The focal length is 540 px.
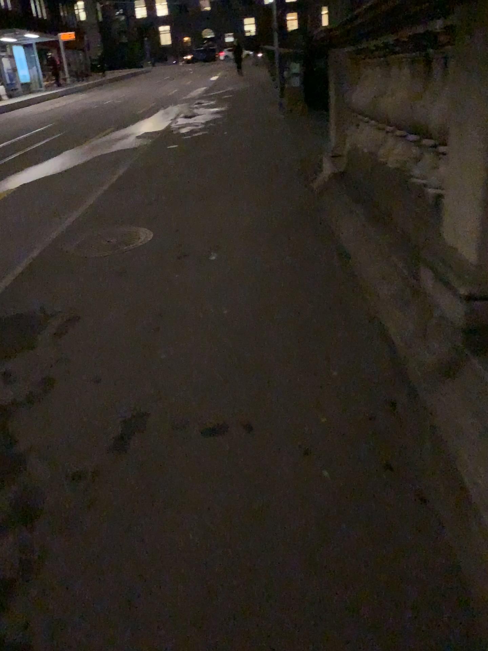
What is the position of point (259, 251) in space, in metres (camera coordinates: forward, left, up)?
(3.86, -0.12, 0.48)

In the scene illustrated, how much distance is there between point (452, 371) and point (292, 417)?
73 centimetres

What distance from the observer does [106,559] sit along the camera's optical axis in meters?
1.62

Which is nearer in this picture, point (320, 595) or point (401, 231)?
point (320, 595)

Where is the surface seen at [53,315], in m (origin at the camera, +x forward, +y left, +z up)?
(3.28, 1.15, 0.02)

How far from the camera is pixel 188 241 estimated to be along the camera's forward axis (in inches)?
168

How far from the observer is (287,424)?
2.08m

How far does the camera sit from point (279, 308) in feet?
9.99

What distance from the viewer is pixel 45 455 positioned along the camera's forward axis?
2104 millimetres

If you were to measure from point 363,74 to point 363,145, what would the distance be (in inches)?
23.2

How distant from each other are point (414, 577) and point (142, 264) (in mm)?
2947

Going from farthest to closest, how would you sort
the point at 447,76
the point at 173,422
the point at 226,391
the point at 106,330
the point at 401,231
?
the point at 106,330, the point at 401,231, the point at 226,391, the point at 173,422, the point at 447,76

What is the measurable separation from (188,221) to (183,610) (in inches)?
147

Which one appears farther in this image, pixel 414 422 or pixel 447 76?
pixel 414 422

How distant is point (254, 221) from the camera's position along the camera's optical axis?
451 cm

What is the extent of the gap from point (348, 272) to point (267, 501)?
1.82 m

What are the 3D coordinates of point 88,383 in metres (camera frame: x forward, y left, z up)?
(2.53, 0.72, -0.31)

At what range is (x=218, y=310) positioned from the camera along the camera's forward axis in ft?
10.2

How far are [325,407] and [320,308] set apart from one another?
36.2 inches

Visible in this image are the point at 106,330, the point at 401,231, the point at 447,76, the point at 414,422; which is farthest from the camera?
the point at 106,330

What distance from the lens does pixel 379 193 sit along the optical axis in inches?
124

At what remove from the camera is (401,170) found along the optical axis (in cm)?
273

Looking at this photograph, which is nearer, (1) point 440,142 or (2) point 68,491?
(2) point 68,491
